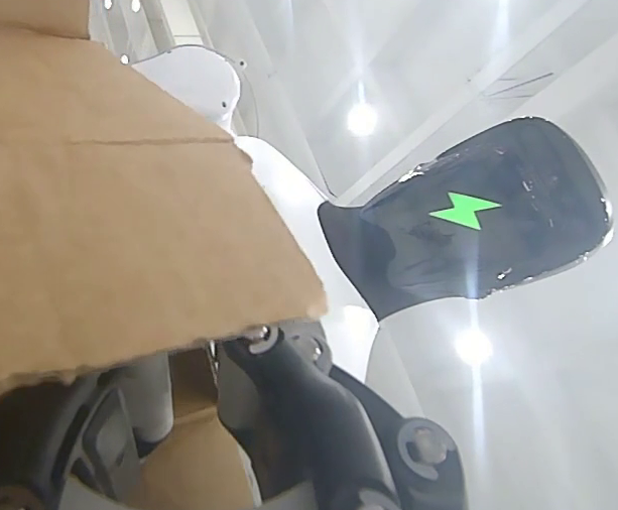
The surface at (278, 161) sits 0.502 m from the camera.
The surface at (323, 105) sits 5.071 m from the camera.
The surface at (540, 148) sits 0.502 m from the camera.
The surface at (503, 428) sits 4.315 m from the camera.
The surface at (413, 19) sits 4.334 m from the camera.
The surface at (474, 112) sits 4.220 m from the camera.
